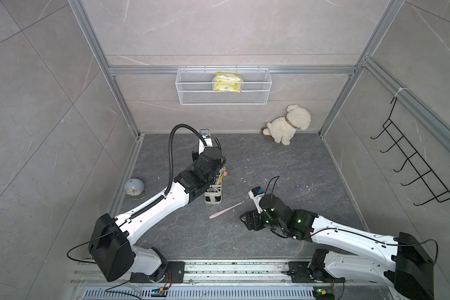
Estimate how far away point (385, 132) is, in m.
0.789
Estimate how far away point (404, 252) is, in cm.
47.2
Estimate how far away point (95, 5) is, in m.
0.753
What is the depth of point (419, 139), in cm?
67.8
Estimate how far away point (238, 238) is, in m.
0.834
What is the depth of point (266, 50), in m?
0.879
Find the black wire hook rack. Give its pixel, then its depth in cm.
(389, 121), 77.5 cm
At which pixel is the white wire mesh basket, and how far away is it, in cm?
(205, 86), 91.7 cm
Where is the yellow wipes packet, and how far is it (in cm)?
(224, 81), 89.5 cm
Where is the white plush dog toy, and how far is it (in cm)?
(282, 130), 111.6 cm
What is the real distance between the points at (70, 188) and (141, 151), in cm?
44.6
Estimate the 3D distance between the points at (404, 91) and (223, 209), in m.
0.843
